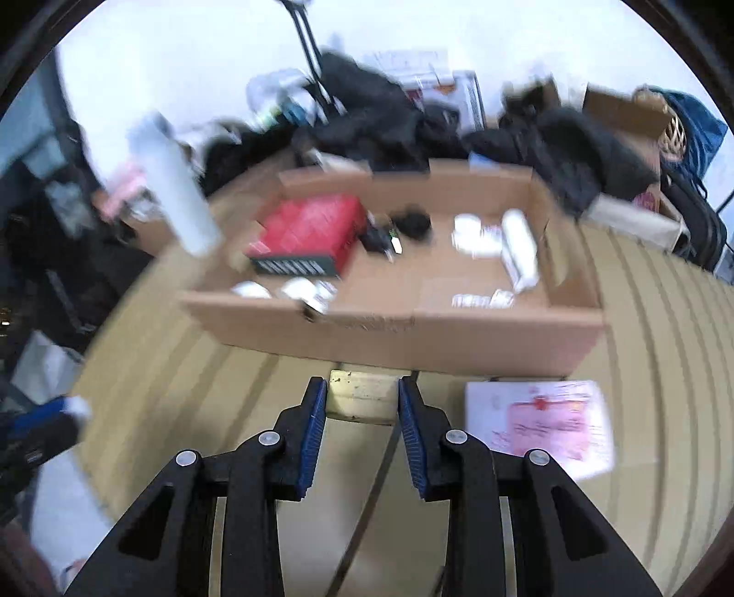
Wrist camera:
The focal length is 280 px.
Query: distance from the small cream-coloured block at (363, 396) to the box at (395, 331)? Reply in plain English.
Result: roughly 5.9 centimetres
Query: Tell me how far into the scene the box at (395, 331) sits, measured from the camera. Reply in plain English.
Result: Looks like 16.7 centimetres.
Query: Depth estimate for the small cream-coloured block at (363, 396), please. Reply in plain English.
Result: Around 11.7 centimetres.
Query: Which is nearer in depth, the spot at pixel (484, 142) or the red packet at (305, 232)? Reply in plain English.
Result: It looks like the red packet at (305, 232) is nearer.
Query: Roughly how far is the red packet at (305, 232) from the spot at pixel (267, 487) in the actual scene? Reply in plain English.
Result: roughly 25.9 centimetres
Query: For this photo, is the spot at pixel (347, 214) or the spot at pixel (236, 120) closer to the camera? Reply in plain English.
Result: I'd say the spot at pixel (347, 214).
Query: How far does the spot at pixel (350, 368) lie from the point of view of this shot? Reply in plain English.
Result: 21.4 centimetres or so.
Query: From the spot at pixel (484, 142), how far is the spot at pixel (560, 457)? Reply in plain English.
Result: Around 61.9 centimetres.
